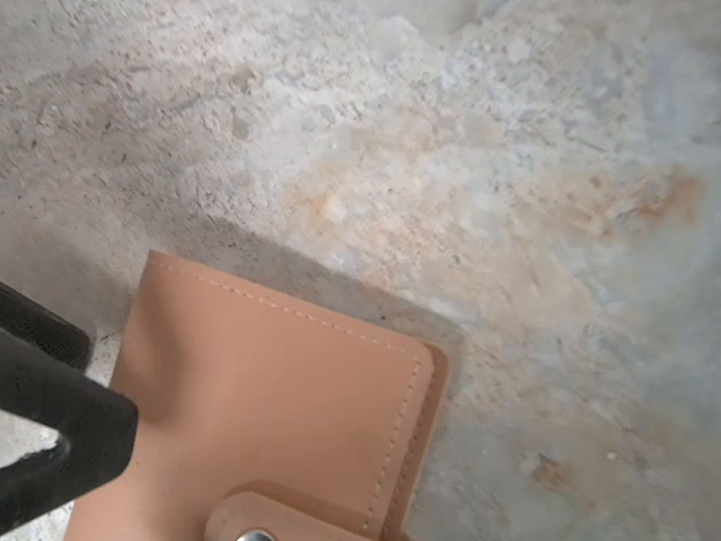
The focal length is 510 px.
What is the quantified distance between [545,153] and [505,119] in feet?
0.040

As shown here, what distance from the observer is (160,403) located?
0.116 m

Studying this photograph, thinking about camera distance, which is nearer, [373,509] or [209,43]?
[373,509]

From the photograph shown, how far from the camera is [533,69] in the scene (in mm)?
145

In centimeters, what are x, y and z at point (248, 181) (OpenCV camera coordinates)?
(-3.2, -2.3, 14.2)

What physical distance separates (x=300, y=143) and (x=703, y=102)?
0.089m

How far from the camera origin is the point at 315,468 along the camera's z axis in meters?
0.118

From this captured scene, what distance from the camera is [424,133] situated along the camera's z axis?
14.4 cm

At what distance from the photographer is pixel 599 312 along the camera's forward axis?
0.139 meters

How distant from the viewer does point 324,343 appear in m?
0.123

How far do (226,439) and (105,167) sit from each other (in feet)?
0.279

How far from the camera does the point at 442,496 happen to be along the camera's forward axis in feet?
0.436

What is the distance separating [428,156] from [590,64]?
40 millimetres

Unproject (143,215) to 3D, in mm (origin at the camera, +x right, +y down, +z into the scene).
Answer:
(-64, -15, 141)

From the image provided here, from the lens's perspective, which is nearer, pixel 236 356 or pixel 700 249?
pixel 236 356

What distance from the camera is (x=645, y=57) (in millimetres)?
146

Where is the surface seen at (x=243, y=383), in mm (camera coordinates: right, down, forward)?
(-28, 26, 119)

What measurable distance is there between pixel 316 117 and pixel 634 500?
0.369 ft

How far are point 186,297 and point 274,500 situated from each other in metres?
0.050

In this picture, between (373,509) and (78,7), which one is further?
(78,7)

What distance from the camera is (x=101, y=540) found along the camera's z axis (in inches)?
4.37
